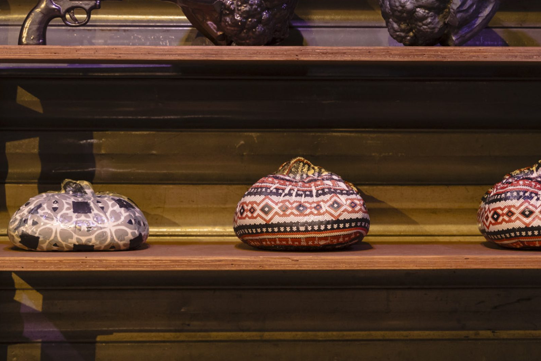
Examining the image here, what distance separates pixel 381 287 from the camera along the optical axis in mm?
2190

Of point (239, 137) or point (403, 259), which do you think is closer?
point (403, 259)

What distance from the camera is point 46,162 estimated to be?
86.2 inches

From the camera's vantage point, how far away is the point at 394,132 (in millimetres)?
2174

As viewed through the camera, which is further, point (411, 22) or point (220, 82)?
point (220, 82)

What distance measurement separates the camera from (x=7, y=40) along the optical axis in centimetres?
217

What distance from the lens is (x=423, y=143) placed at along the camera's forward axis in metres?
2.18

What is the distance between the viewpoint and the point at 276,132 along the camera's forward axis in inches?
85.7

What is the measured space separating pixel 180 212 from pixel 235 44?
0.50m

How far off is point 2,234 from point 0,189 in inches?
4.6

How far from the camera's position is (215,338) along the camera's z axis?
2193mm

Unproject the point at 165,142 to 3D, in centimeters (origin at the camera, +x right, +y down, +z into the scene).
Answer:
(-28, -10, 218)

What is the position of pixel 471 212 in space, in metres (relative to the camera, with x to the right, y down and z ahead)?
(0.54, 0.09, 2.18)

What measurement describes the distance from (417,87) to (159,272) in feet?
2.75

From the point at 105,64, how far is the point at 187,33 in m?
0.24

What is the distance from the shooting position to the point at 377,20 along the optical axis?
216 centimetres

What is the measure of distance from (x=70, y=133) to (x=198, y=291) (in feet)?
1.75

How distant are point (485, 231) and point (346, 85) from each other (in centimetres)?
54

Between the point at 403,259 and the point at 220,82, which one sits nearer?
the point at 403,259

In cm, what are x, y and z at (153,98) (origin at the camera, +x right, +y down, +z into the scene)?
(-31, -22, 218)

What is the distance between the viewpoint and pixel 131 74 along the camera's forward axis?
2.16m
